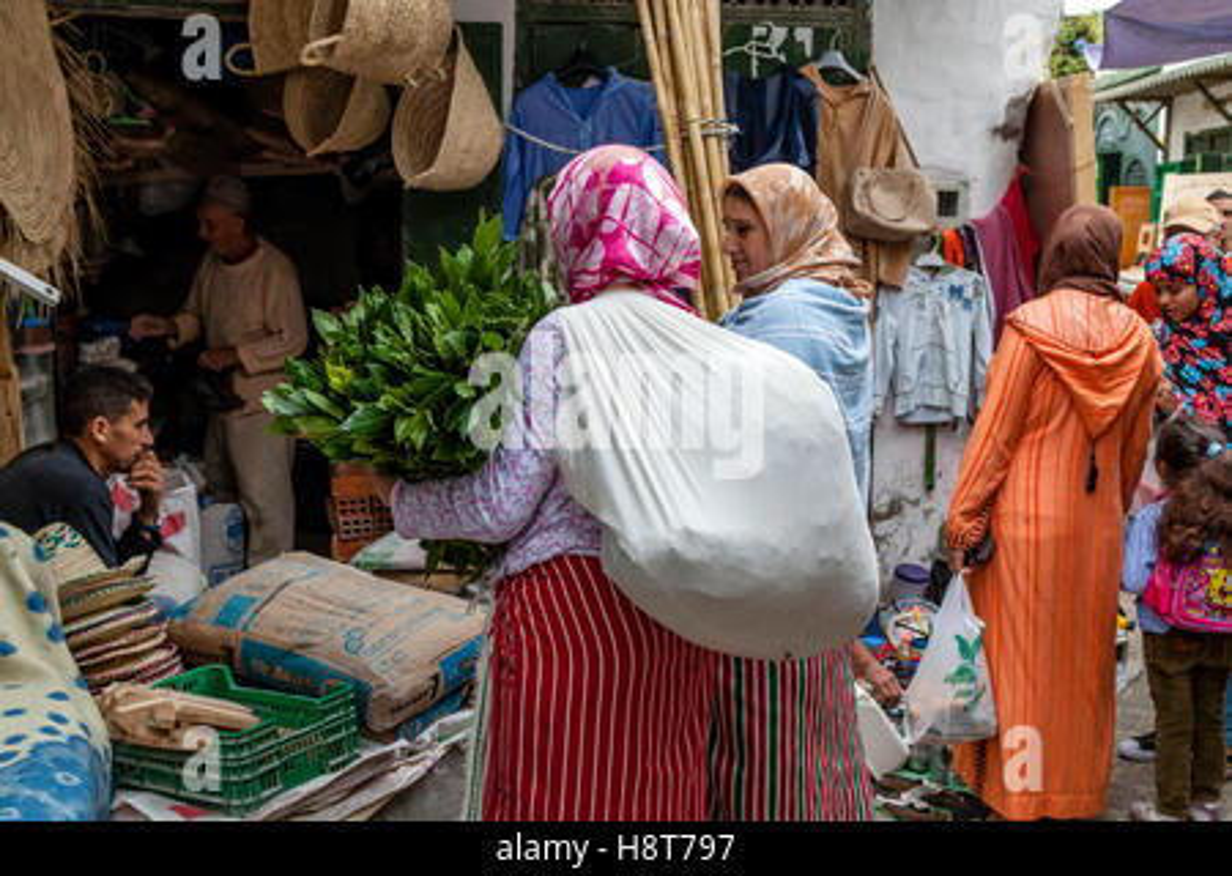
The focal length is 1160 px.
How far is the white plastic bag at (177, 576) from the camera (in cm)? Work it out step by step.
Endpoints: (170, 549), (170, 612)
Actual size ≈ 24.0 cm
Apparent size = 612 − 549 = 63 px
Distance from the camera = focal length × actual size ÷ apparent size = 1160 × 24.0 ÷ 63 = 441.9 cm
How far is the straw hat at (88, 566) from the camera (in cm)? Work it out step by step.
Endpoints: (38, 546), (147, 557)
Actual size ≈ 31.0 cm
Apparent size = √((147 − 38)² + (557 − 546)²) = 110 px
Distance from the camera = focal length × actual size ÷ apparent size = 1160 × 31.0 ÷ 110 = 326.9 cm
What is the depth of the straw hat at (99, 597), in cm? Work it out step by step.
Endpoints: (59, 604), (150, 582)
Actual size ≈ 26.0 cm
Apparent size = √((150 − 59)² + (604 − 582)²) = 94 px
Distance from the camera = focal length × actual size ÷ apparent size = 1160 × 26.0 ÷ 94 = 320.9 cm
